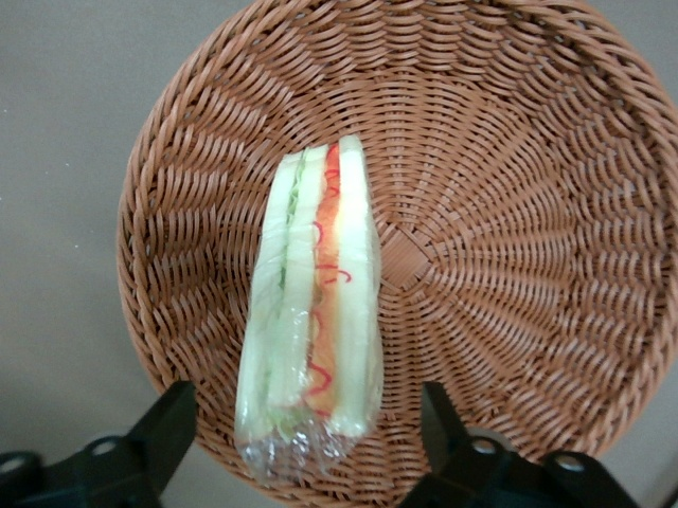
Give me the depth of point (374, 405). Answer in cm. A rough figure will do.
16 centimetres
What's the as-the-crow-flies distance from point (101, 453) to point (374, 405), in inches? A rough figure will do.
4 inches
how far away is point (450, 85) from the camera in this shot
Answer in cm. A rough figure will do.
23 centimetres
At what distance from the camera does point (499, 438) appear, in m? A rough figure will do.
0.11 metres
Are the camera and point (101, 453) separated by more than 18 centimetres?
No
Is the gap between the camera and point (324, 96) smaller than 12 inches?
Yes
